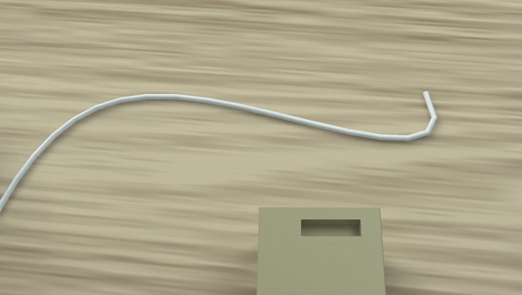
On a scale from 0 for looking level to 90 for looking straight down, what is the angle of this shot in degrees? about 62°
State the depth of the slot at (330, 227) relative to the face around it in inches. about 0.3 inches
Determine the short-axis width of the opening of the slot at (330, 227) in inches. about 0.4 inches
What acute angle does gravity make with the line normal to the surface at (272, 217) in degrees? about 0°
